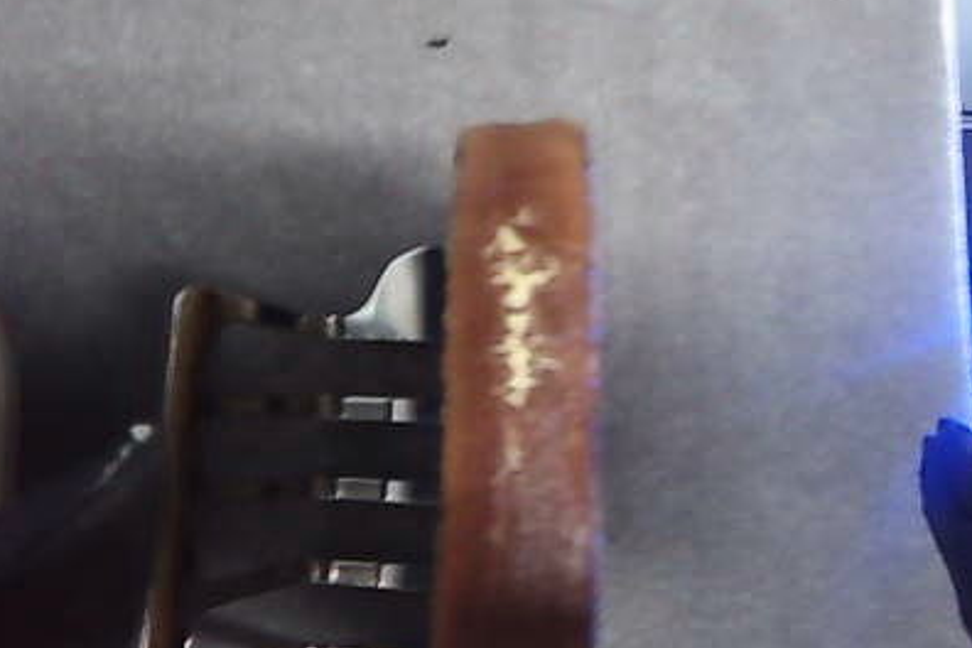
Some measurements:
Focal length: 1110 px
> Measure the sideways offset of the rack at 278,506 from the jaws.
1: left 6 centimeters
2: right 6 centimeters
1
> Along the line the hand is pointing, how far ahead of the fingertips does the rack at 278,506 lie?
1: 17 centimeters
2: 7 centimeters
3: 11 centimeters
3
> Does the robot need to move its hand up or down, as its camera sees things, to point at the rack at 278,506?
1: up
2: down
2
